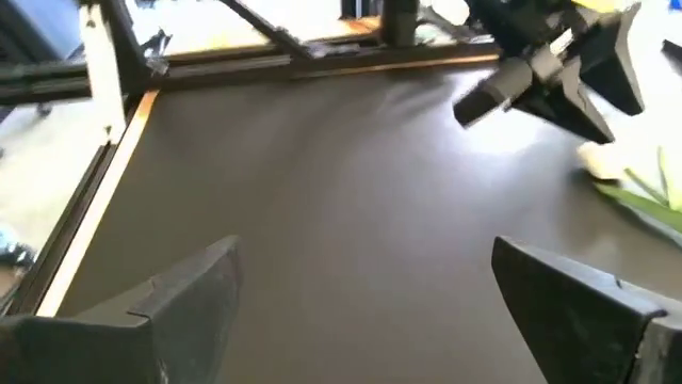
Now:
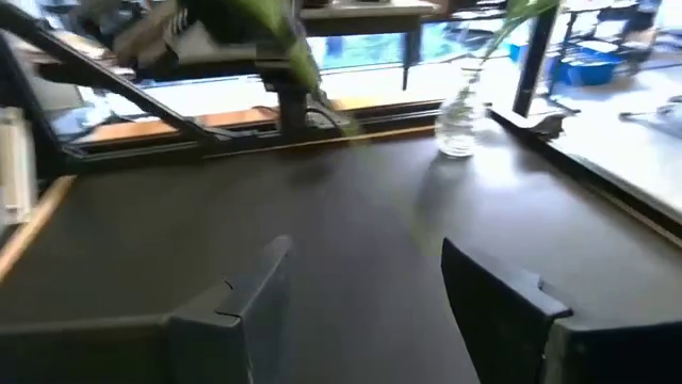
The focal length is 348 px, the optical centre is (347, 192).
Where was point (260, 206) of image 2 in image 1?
[376, 138]
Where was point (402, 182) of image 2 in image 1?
hidden
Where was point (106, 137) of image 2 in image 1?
[184, 48]
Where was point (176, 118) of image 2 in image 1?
[268, 29]
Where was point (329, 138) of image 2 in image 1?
[441, 58]
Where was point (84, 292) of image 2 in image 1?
[197, 228]
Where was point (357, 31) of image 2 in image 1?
out of view
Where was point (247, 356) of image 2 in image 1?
on the gripper
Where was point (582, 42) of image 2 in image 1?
out of view
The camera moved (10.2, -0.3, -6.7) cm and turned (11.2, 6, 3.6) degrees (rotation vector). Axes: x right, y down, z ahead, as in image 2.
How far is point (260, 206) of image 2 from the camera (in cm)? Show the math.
Match in image 1: (376, 138)
Lens distortion: small
Without the rotation = (376, 138) rotated by (-11.2, -6, -3.6) degrees = (338, 206)
Parallax in x = 338 - 260 = 78 px
Pixels from centre = 338 - 347 = -9 px
Depth = (focal length * move right - pixels from centre * move ahead) / parallax = (348 * 10.2 - (-9) * (-6.7)) / 78 = (3549.6 - 60.3) / 78 = 3489.3 / 78 = 44.7 cm
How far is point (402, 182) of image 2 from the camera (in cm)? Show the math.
Match in image 1: hidden, so can't triangulate
Depth: about 48.5 cm
